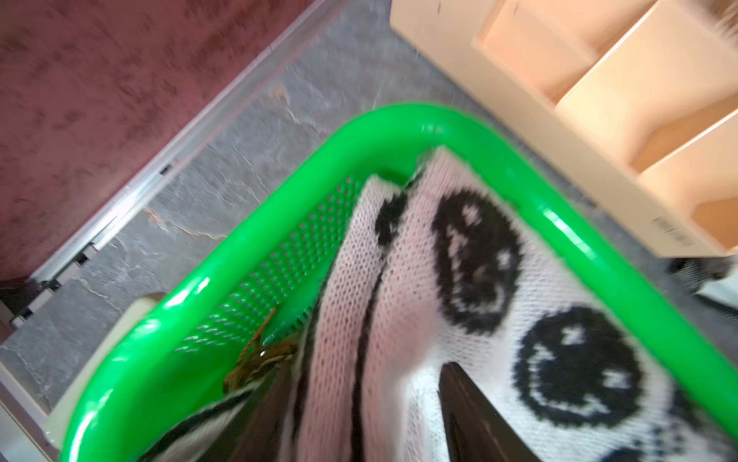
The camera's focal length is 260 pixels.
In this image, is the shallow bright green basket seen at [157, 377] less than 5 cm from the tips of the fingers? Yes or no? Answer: no
